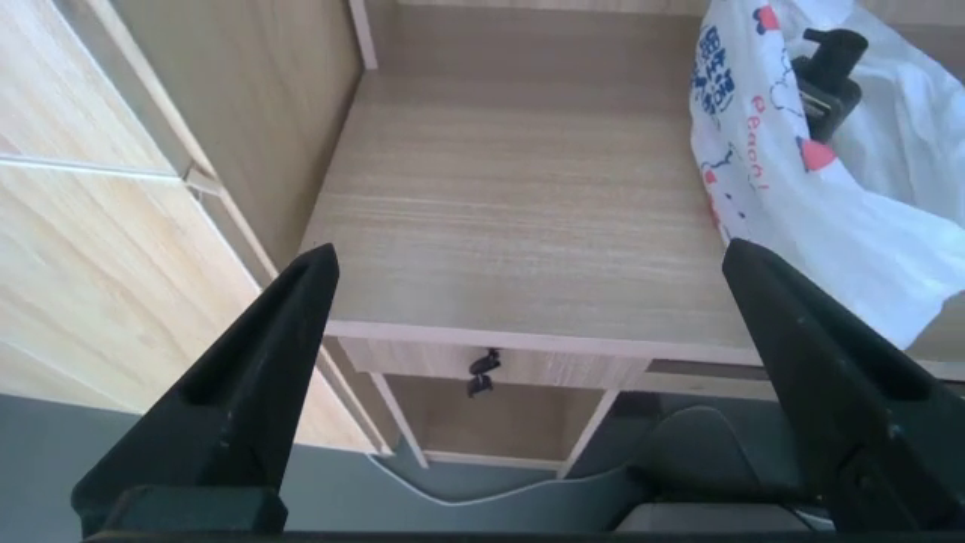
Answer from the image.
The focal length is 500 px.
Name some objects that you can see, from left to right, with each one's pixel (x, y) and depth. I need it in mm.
1. wooden cabinet: [162, 163]; 317 mm
2. wooden cabinet: [511, 202]; 455 mm
3. black plastic device: [828, 94]; 392 mm
4. white plastic bag: [875, 217]; 303 mm

